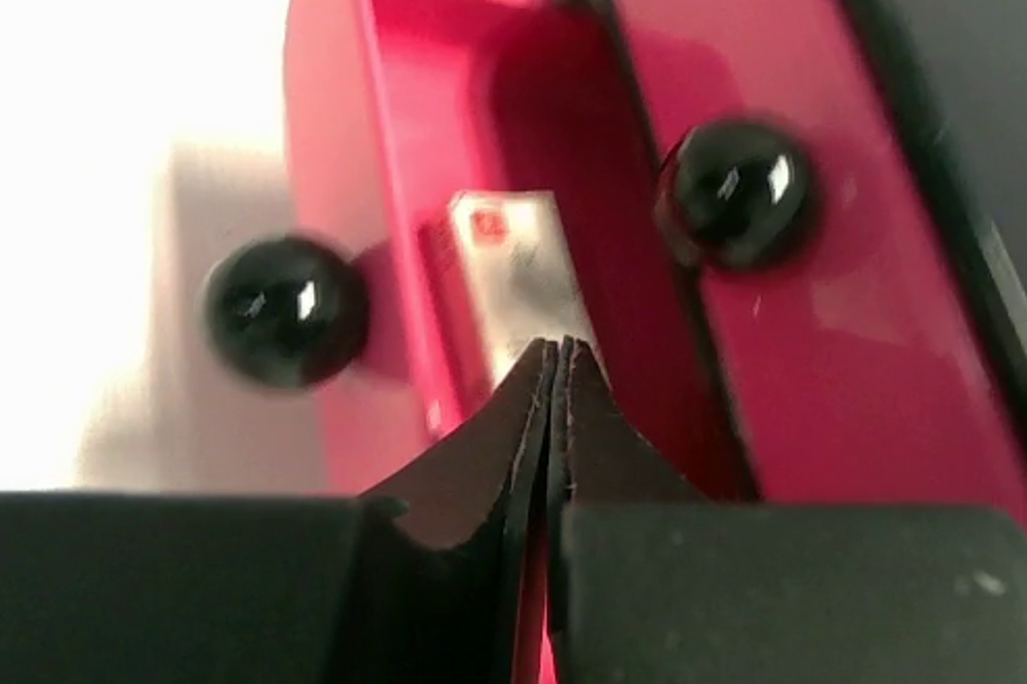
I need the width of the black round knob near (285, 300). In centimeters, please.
2.8 cm
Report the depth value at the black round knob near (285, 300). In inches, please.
5.5 in
